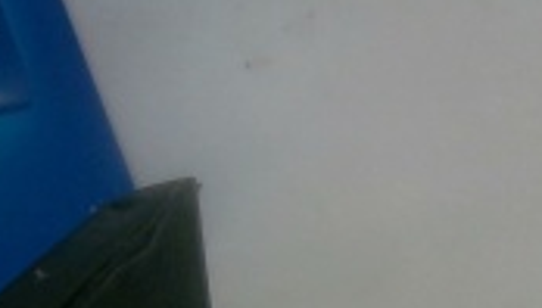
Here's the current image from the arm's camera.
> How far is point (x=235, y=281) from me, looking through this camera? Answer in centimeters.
About 29.7 centimeters.
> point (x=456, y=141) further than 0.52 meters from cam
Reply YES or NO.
NO.
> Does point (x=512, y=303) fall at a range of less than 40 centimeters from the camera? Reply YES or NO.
YES.
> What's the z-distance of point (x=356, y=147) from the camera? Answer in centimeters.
About 27.3 centimeters.
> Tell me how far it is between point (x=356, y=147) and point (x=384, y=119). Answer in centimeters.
About 1.6 centimeters.
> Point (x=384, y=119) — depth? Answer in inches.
About 10.6 inches.
